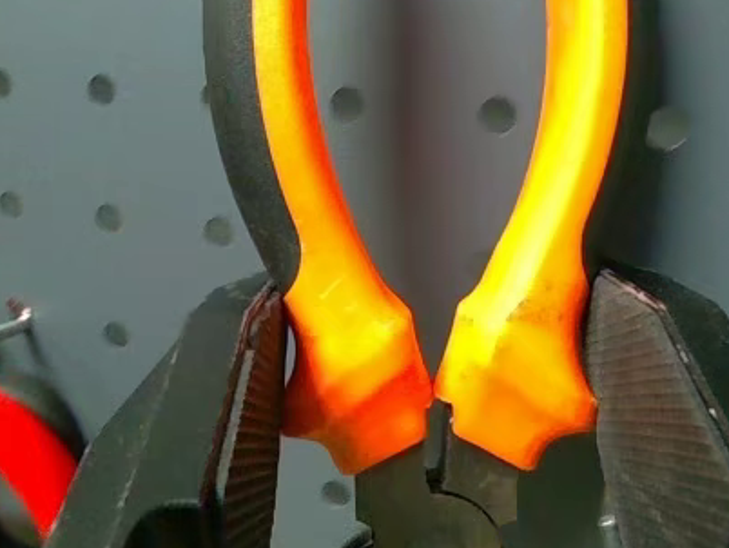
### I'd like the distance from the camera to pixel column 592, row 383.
It's about 3.5 inches away.

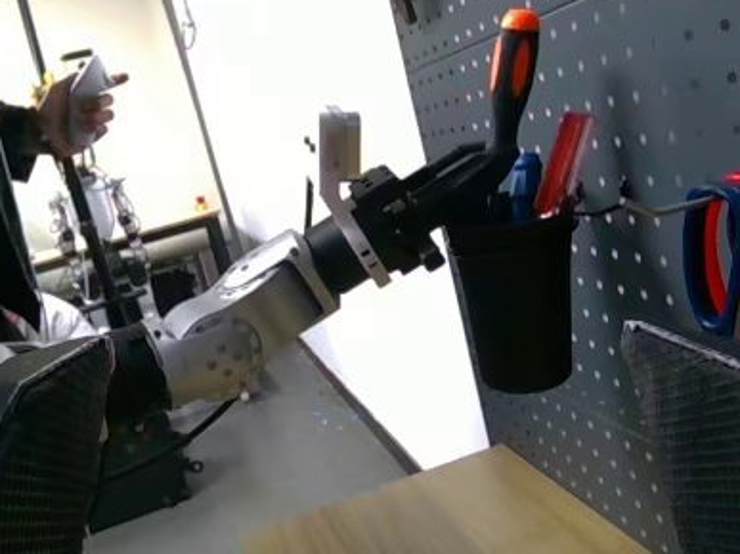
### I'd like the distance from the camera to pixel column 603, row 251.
It's about 20.1 inches away.

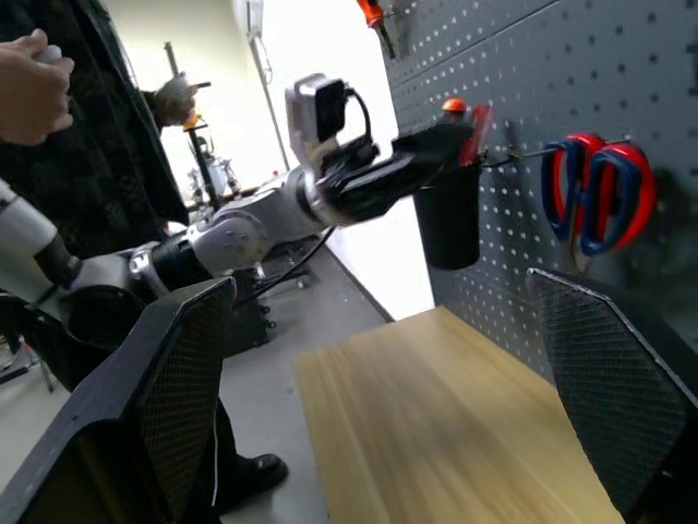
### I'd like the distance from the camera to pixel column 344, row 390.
It's about 23.3 inches away.

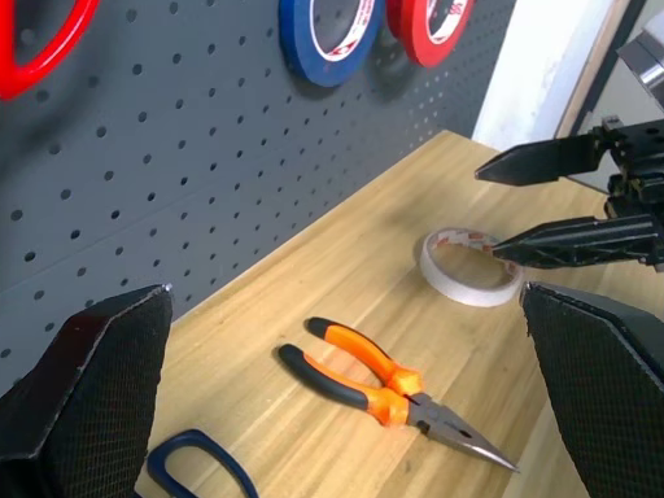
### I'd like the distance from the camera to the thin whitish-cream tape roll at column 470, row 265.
It's about 17.0 inches away.

